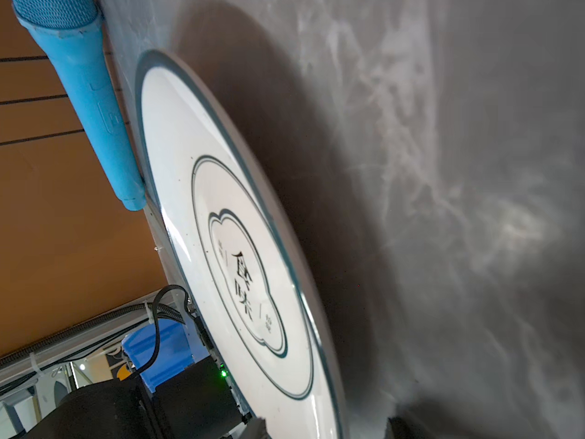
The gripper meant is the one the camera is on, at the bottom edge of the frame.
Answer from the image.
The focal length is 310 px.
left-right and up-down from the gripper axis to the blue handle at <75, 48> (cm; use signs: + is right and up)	[-17.3, 11.1]
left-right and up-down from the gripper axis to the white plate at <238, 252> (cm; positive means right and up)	[-3.5, 3.0]
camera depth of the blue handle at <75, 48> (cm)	21.9
